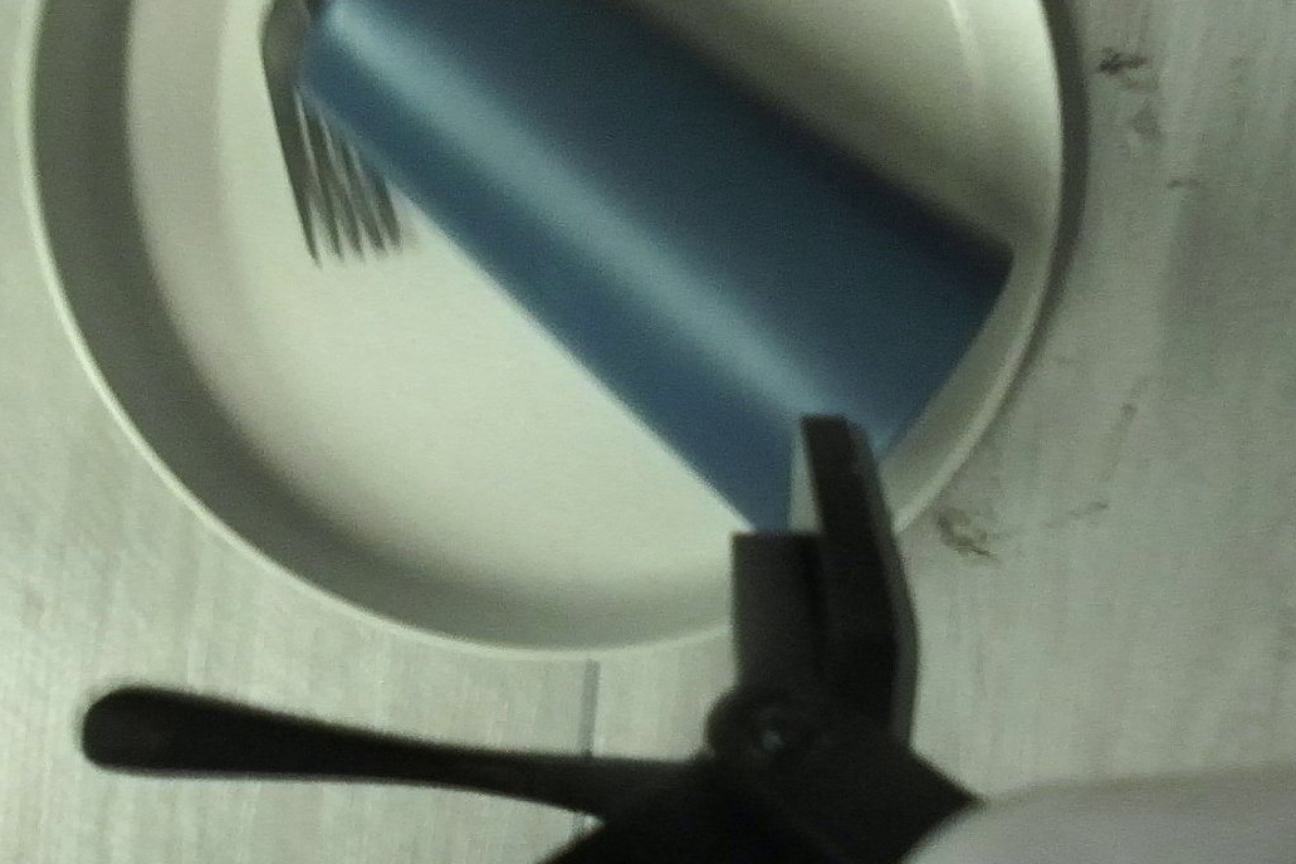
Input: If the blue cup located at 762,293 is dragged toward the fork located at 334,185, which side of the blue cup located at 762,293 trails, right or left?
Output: Right.
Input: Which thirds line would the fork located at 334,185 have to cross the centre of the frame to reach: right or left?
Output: Right.
